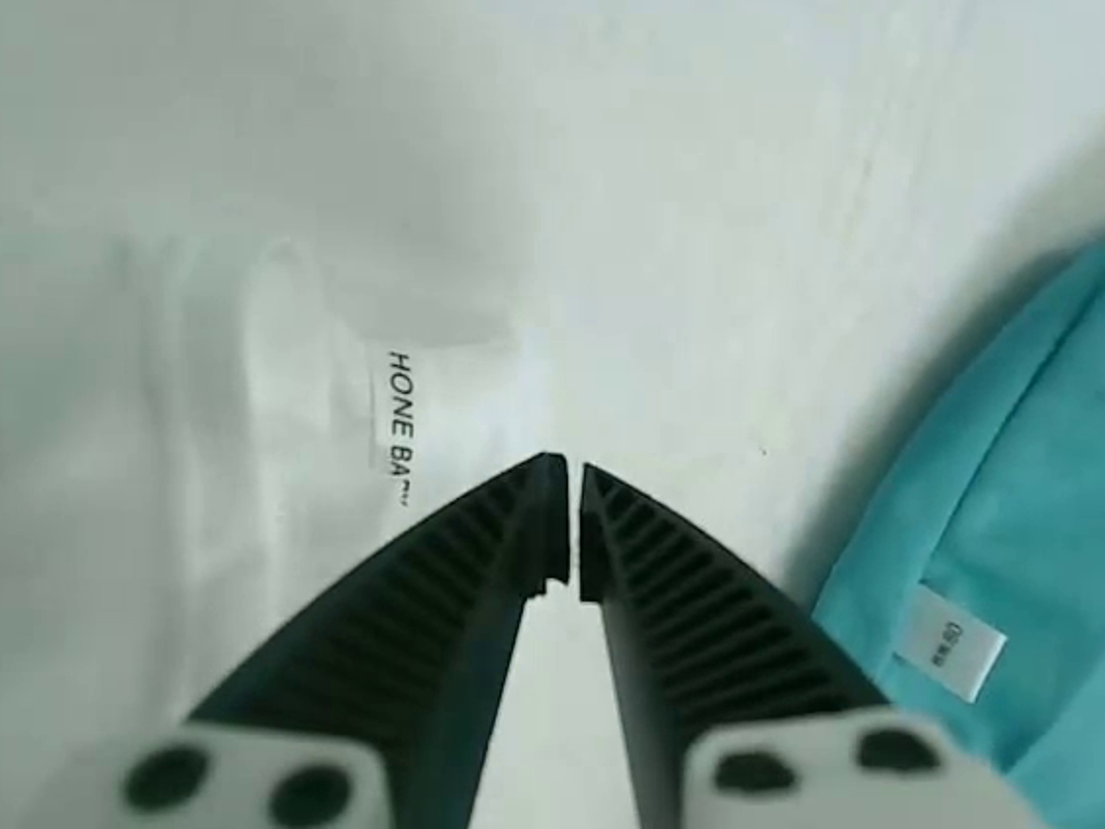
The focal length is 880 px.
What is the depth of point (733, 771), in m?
0.07
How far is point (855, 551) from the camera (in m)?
0.16
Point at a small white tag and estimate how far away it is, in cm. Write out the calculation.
Location: (947, 643)
Edges: (928, 675), (965, 610)
Apparent size = √((965 - 928)² + (675 - 610)²) = 75 px
Actual size ≈ 1.3 cm
Depth = focal length × actual size / apparent size = 880 × 1.3 / 75 = 15.3 cm
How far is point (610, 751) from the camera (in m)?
0.18
